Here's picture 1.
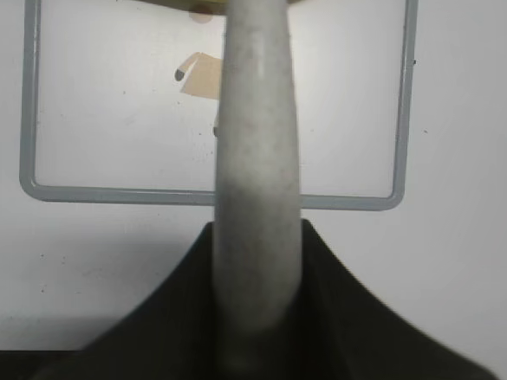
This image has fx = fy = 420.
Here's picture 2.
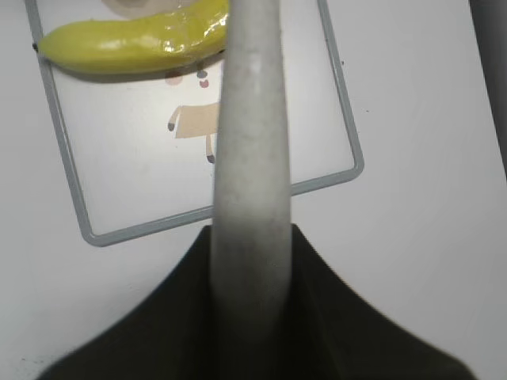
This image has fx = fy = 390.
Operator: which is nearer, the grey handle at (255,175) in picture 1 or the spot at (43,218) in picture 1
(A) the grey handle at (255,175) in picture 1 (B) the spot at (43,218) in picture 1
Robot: (A) the grey handle at (255,175) in picture 1
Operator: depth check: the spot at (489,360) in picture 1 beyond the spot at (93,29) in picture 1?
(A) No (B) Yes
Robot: (B) Yes
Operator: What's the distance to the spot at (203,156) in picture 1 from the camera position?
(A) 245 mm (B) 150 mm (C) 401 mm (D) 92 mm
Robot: (A) 245 mm
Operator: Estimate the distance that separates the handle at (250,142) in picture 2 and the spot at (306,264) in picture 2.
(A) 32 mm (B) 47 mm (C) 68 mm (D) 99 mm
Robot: (A) 32 mm
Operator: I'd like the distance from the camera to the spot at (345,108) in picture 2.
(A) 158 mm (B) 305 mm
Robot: (B) 305 mm
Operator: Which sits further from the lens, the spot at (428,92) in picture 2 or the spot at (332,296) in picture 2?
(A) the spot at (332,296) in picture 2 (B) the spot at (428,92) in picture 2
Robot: (B) the spot at (428,92) in picture 2
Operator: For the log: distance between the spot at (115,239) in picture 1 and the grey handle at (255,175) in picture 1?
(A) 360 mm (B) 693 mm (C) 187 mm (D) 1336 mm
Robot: (C) 187 mm
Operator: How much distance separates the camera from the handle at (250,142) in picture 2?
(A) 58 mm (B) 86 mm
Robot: (B) 86 mm
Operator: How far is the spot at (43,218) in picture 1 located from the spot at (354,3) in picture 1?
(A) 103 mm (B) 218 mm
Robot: (B) 218 mm
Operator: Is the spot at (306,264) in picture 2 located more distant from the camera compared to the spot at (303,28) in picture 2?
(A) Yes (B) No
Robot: (B) No
